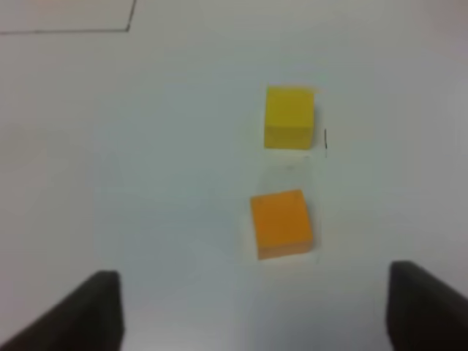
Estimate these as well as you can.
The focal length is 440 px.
Looking at this image, is the yellow cube at (290, 118) narrow enough for a gripper whose fingers open to 9.8 cm?
[A] No
[B] Yes
[B] Yes
Say whether the orange cube at (281, 223) appears up or down from the yellow cube at (290, 118) in the image.
[A] up
[B] down
[B] down
I need to know whether the orange cube at (281, 223) is too wide for fingers that open to 9 cm. Is it?
[A] Yes
[B] No
[B] No
